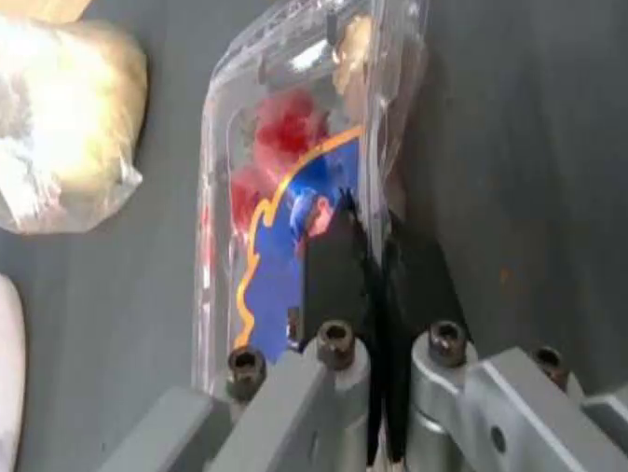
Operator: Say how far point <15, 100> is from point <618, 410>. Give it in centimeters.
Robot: 27.5 cm
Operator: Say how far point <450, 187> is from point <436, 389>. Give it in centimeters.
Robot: 6.7 cm
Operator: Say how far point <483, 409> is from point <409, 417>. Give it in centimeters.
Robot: 2.1 cm
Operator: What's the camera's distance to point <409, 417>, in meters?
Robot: 0.097 m
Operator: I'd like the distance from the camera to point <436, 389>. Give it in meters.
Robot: 0.087 m
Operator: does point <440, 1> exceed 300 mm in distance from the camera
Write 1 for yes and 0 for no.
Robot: 0
